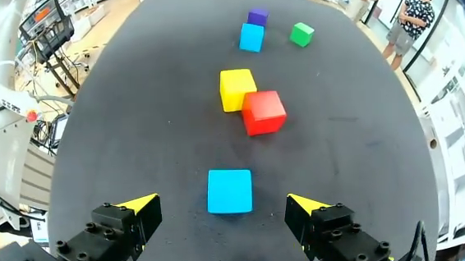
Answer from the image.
Question: In a horizontally mirrored copy of this shot, the blue cube located at x=228, y=185 sits on which side of the green cube located at x=301, y=34, left or right?
Answer: Right

Question: In 'from the camera, the green cube located at x=301, y=34 is on the ___ of the blue cube located at x=228, y=185', which option is correct, left or right?
Answer: Right

Question: If you ran a tape measure from the lens to each object, which of the red cube located at x=263, y=111 or the small purple cube located at x=258, y=16 would give the smaller reading?
Answer: The red cube

